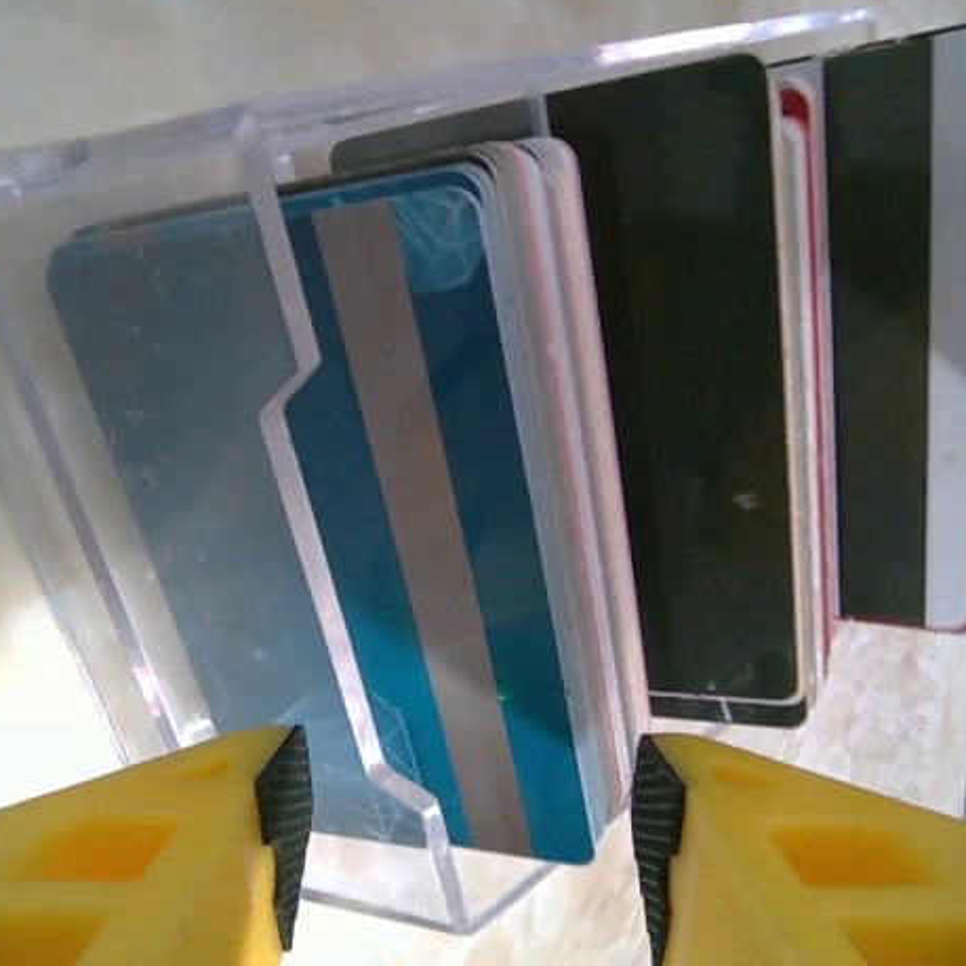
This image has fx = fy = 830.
**Question:** What translation of the gripper, in its own frame, lands the fingertips on the thin pale grey strip at (360,245), in centimeters?
**Answer:** left 1.2 cm, up 5.5 cm, forward 1.6 cm

